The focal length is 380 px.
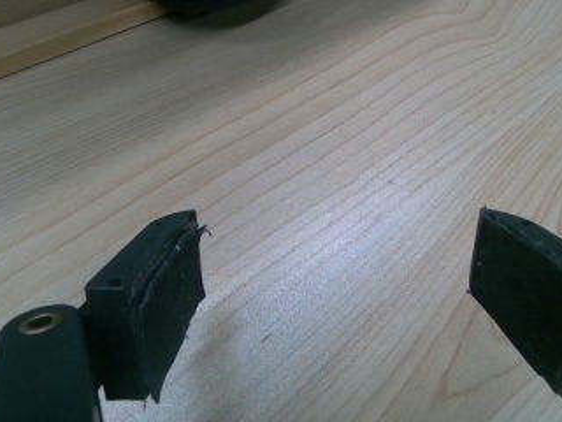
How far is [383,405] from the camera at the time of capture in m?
0.115

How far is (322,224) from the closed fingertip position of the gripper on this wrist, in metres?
0.033

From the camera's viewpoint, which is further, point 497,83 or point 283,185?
point 497,83

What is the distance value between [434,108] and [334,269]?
0.099 meters

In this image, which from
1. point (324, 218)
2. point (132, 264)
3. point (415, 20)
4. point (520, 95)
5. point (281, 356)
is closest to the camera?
point (132, 264)

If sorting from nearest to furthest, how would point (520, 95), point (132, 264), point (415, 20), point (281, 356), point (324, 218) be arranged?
point (132, 264), point (281, 356), point (324, 218), point (520, 95), point (415, 20)

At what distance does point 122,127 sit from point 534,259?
0.520 ft

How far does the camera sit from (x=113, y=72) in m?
0.184

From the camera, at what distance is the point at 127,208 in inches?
5.80

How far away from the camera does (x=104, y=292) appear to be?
0.207 ft

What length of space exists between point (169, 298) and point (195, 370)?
2.12 inches

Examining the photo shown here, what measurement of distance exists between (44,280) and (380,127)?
0.477ft

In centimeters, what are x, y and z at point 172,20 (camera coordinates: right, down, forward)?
(-5.7, -10.2, 20.5)

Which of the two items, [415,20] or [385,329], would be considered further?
[415,20]

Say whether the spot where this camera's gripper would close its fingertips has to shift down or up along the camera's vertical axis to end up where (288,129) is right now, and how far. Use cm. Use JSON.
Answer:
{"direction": "up", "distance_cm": 4.4}

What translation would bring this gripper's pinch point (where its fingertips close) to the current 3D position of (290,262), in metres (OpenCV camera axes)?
(-0.010, 0.011, 0.025)

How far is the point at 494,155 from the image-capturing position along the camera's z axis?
0.166 m

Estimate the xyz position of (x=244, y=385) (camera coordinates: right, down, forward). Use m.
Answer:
(-0.011, 0.054, 0.117)

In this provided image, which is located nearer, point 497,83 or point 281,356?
point 281,356

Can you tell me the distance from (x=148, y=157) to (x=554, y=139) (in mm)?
183

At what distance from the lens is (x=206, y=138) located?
0.166 metres

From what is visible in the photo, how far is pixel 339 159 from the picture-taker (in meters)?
0.162

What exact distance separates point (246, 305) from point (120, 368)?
6.6 cm

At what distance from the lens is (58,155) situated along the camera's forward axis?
0.159 metres

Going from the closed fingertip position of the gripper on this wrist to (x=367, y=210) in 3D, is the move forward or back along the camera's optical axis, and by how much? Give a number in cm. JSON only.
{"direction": "forward", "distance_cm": 3.7}

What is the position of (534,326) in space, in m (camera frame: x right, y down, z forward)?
(0.051, 0.023, 0.074)

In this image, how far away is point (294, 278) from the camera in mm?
135
